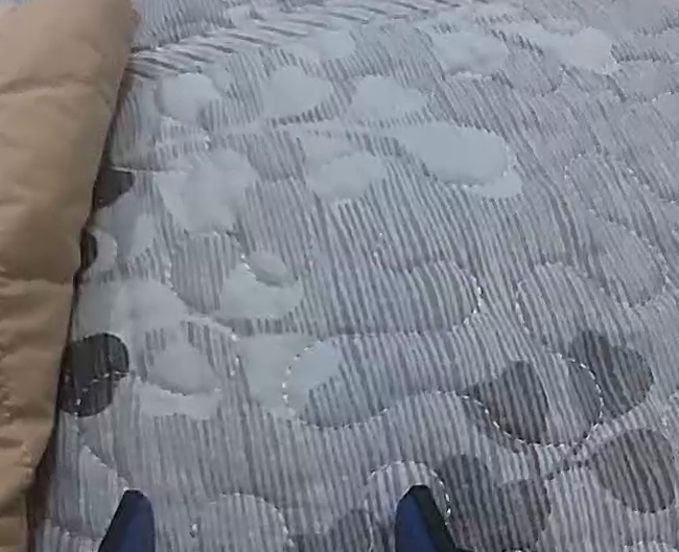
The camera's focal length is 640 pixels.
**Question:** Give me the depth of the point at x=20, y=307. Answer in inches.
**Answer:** 5.1

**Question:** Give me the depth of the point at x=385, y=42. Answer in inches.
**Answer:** 7.5

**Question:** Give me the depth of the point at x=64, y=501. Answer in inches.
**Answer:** 5.2

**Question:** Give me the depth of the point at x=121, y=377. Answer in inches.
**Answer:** 5.8

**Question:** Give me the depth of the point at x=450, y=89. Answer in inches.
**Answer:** 7.0

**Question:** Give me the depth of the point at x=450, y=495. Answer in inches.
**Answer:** 4.9

